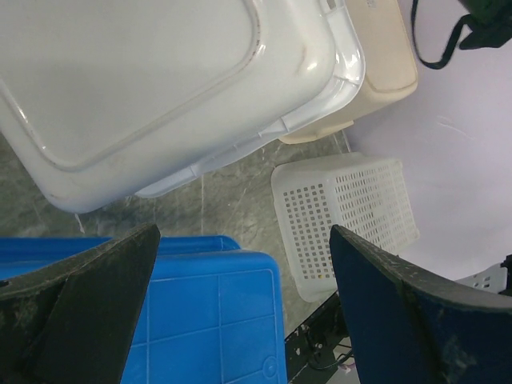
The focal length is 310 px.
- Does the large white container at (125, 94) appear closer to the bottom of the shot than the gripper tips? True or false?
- False.
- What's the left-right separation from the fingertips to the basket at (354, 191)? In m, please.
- The horizontal offset in the image from the tool tip to the basket at (354, 191) is 0.174m to the right.
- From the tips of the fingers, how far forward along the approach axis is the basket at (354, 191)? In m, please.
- Depth-wise, along the approach, the basket at (354, 191) lies in front of the fingers by 0.286m.
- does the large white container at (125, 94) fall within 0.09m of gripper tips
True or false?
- false
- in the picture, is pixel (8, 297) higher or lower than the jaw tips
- Pixel (8, 297) is lower in the picture.
